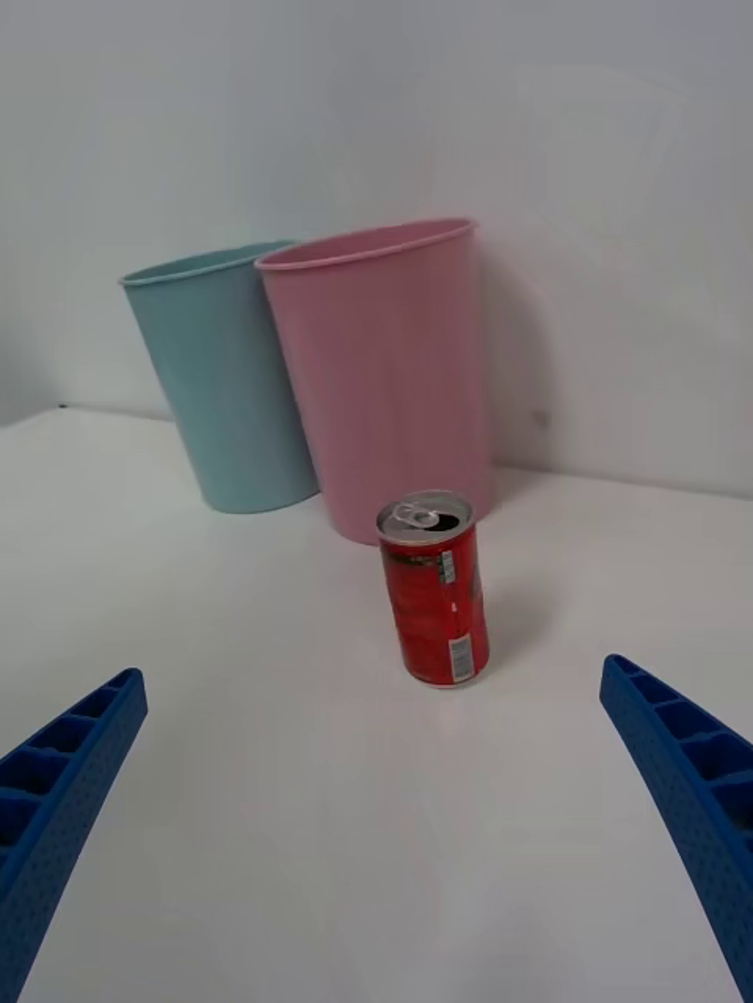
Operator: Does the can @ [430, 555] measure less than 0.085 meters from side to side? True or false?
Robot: true
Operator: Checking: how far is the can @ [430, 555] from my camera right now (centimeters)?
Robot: 30.7
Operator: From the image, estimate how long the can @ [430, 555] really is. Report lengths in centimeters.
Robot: 11.0
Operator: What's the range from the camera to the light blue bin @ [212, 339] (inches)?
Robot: 19.9
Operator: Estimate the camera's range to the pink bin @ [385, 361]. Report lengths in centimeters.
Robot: 42.4
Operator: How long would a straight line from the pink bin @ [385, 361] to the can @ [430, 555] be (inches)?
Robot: 6.7
